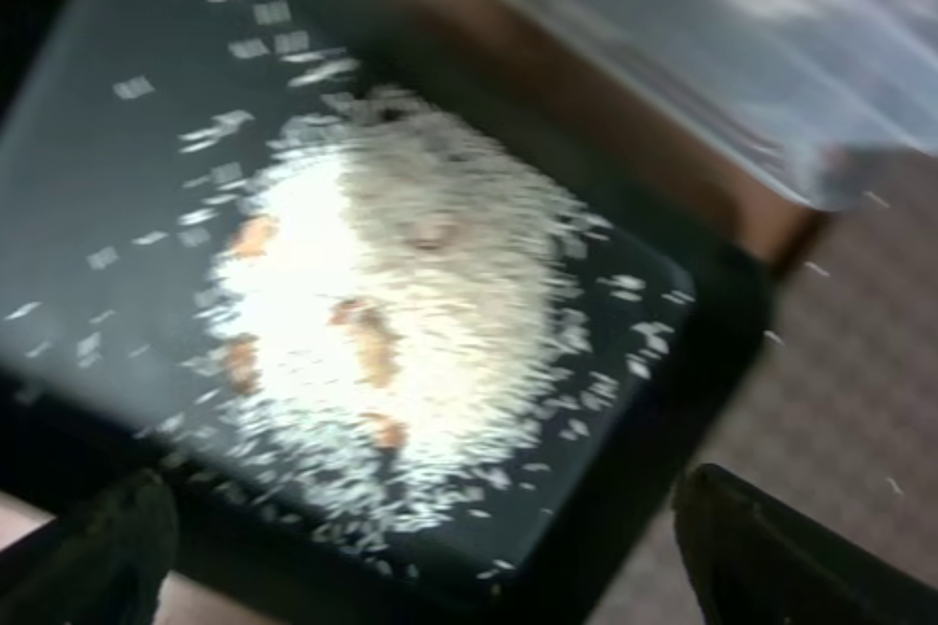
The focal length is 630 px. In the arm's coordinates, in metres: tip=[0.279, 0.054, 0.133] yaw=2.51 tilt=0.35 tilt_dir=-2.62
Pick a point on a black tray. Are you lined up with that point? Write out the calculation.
Black tray: pixel (79, 170)
Where the gripper would land: (363, 319)
Error right in the image ≈ -0.097 m
Error up in the image ≈ 0.053 m
Image right, in the arm's axes = (cos(yaw), sin(yaw)) = (cos(2.51), sin(2.51)) = (-0.807, 0.590)
Image up, in the arm's axes = (-sin(yaw), cos(yaw)) = (-0.590, -0.807)
Move = error right × image right + error up × image up = -0.097 × (-0.807, 0.590) + 0.053 × (-0.590, -0.807) = (0.047, -0.100) m
Target = tip + move = (0.279, 0.054) + (0.047, -0.100) = (0.326, -0.046) m
Length of the move = √(0.047² + (-0.100)²) = 0.110 m
Lined up (within 0.02 m)? 0.110 ≥ 0.02, so no
